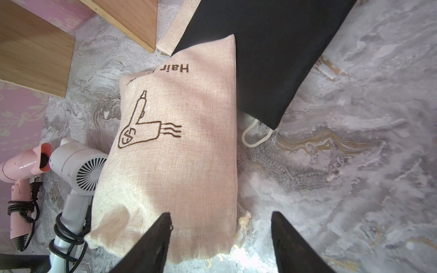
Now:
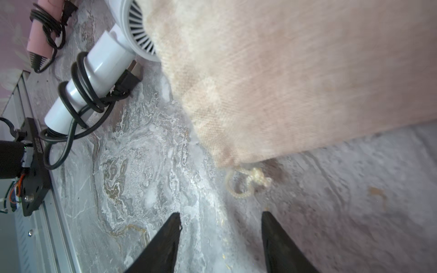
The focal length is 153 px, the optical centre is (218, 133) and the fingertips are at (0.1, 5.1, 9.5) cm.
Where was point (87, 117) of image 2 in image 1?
[74, 252]
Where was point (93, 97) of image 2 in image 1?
[74, 237]
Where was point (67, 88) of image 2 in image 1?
[55, 243]
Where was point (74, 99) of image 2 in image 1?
[62, 247]
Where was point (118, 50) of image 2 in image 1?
[79, 199]
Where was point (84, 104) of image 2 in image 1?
[69, 246]
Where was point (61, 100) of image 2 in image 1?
[53, 253]
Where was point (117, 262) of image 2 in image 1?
out of view
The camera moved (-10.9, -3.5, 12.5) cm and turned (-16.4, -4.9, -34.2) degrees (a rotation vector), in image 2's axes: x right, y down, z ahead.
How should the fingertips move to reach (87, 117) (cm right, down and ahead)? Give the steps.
Same point in image 1: (74, 252)
Lens distortion: small
Corrected for the turn = (74, 252) rotated by (16.4, 4.9, 34.2) degrees = (84, 112)
Shift in y = 112 - 117 = -5 px, too small to triangulate
Estimated depth ≈ 18.4 cm
Right of the camera = (x - centre x) · depth / focal length = (87 - 218) · 18.4 / 153 = -15.8 cm
Down from the camera = (y - centre y) · depth / focal length = (117 - 133) · 18.4 / 153 = -1.9 cm
From the fingertips = (right, down, depth) - fingertips = (-15.8, -1.9, 18.4) - (0.1, 5.1, 9.5) = (-15.9, -7.0, 8.9) cm
Would closing now pinch that exact spot? no
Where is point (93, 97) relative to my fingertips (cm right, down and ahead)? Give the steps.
Same point in image 1: (74, 237)
Lens distortion: small
Corrected for the turn = (74, 237) rotated by (16.4, 4.9, 34.2) degrees = (87, 102)
Shift in x = 87 - 93 = -6 px, too small to triangulate
Estimated depth ≈ 16.3 cm
Right of the camera ≈ -13.3 cm
Down from the camera ≈ -3.6 cm
From the fingertips = (right, down, depth) - fingertips = (-13.3, -3.6, 16.3) - (0.1, 5.1, 9.5) = (-13.4, -8.7, 6.8) cm
Would closing now pinch that exact spot? no
